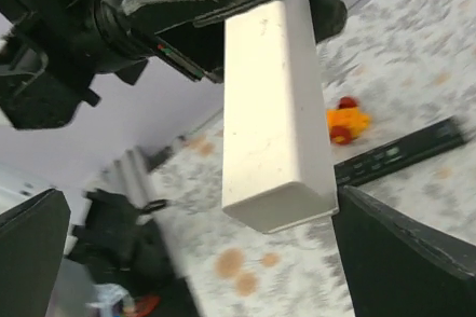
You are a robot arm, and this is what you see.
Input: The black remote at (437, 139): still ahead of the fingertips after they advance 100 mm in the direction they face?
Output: yes
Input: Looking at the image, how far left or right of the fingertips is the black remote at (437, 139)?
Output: right: 251 mm
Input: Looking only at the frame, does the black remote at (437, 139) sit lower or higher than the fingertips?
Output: higher
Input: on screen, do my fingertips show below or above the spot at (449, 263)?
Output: above
